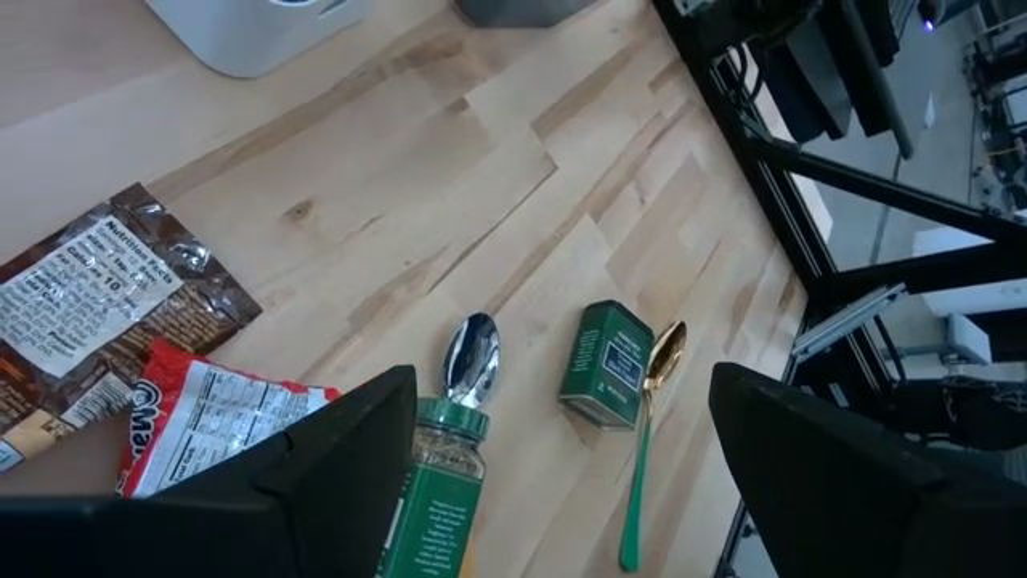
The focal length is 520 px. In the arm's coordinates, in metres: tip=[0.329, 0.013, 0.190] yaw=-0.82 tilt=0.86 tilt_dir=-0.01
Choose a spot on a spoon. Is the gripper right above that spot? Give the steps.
Spoon: at (472, 354)
Spot straight below the gripper: (289, 405)
Error right in the image: about 0.099 m
Error up in the image: about 0.032 m
Image right, in the arm's axes = (cos(yaw), sin(yaw)) = (cos(-0.82), sin(-0.82)) = (0.682, -0.731)
Image up, in the arm's axes = (-sin(yaw), cos(yaw)) = (0.731, 0.682)
Move = error right * image right + error up * image up = 0.099 * (0.682, -0.731) + 0.032 * (0.731, 0.682) = (0.091, -0.051) m
Goal = tip + move = (0.329, 0.013) + (0.091, -0.051) = (0.420, -0.038) m
Length of the move = sqrt(0.091^2 + (-0.051)^2) = 0.104 m
Lined up (within 0.02 m)? 0.104 >= 0.02, so no
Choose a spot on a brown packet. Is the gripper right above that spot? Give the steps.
Brown packet: at (119, 281)
Spot straight below the gripper: (289, 405)
Error right in the image: about -0.077 m
Error up in the image: about 0.050 m
Image right, in the arm's axes = (cos(yaw), sin(yaw)) = (cos(-0.82), sin(-0.82)) = (0.682, -0.731)
Image up, in the arm's axes = (-sin(yaw), cos(yaw)) = (0.731, 0.682)
Move = error right * image right + error up * image up = -0.077 * (0.682, -0.731) + 0.050 * (0.731, 0.682) = (-0.016, 0.090) m
Goal = tip + move = (0.329, 0.013) + (-0.016, 0.090) = (0.313, 0.103) m
Length of the move = sqrt((-0.016)^2 + 0.090^2) = 0.091 m
Lined up (within 0.02 m)? 0.091 >= 0.02, so no
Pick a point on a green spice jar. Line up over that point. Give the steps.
Green spice jar: at (429, 532)
Spot straight below the gripper: (289, 405)
Error right in the image: about 0.061 m
Error up in the image: about -0.061 m
Image right, in the arm's axes = (cos(yaw), sin(yaw)) = (cos(-0.82), sin(-0.82)) = (0.682, -0.731)
Image up, in the arm's axes = (-sin(yaw), cos(yaw)) = (0.731, 0.682)
Move = error right * image right + error up * image up = 0.061 * (0.682, -0.731) + (-0.061) * (0.731, 0.682) = (-0.003, -0.086) m
Goal = tip + move = (0.329, 0.013) + (-0.003, -0.086) = (0.326, -0.073) m
Length of the move = sqrt((-0.003)^2 + (-0.086)^2) = 0.086 m
Lined up before moving (within 0.02 m)? 0.086 >= 0.02, so no
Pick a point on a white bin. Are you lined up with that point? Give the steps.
White bin: at (244, 34)
Spot straight below the gripper: (289, 405)
Error right in the image: about -0.049 m
Error up in the image: about 0.163 m
Image right, in the arm's axes = (cos(yaw), sin(yaw)) = (cos(-0.82), sin(-0.82)) = (0.682, -0.731)
Image up, in the arm's axes = (-sin(yaw), cos(yaw)) = (0.731, 0.682)
Move = error right * image right + error up * image up = -0.049 * (0.682, -0.731) + 0.163 * (0.731, 0.682) = (0.086, 0.147) m
Goal = tip + move = (0.329, 0.013) + (0.086, 0.147) = (0.415, 0.160) m
Length of the move = sqrt(0.086^2 + 0.147^2) = 0.170 m
Lined up (within 0.02 m)? 0.170 >= 0.02, so no
